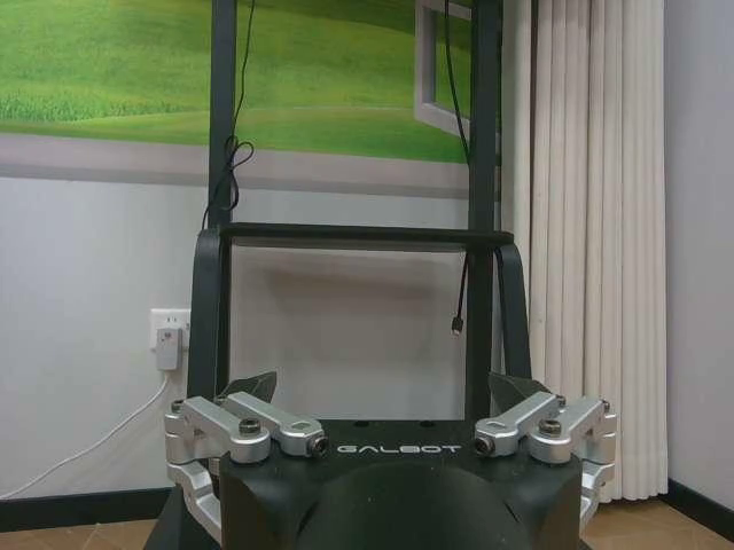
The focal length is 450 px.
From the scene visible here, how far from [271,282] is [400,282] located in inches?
11.41

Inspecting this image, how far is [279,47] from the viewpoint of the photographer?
95.9cm

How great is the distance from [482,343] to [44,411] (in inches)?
34.79

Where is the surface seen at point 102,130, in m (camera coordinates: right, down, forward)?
(-0.520, -0.299, 0.891)

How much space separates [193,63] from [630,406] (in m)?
1.19

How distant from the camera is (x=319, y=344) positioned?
3.257ft

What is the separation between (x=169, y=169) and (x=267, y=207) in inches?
8.38

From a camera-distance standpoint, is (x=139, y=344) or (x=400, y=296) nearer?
(x=139, y=344)

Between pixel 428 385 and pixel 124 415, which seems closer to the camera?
pixel 124 415

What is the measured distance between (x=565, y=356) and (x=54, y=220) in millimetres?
1076

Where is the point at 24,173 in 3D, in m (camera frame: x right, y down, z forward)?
(-0.657, -0.205, 0.864)

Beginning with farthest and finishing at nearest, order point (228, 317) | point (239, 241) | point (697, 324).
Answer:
point (697, 324), point (228, 317), point (239, 241)

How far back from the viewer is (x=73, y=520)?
2.915ft

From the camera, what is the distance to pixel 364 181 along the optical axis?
1004mm

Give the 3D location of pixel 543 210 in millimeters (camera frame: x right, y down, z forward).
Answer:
(379, -145, 941)

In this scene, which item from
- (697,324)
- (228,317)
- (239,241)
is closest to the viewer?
(239,241)

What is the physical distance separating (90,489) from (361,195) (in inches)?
32.74

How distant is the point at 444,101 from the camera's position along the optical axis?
3.412 feet

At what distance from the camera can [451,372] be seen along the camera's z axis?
105.6 cm

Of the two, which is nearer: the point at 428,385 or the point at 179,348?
the point at 179,348

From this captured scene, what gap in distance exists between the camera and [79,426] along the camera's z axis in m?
0.89

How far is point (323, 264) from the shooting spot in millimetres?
990

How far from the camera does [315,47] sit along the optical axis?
3.202ft
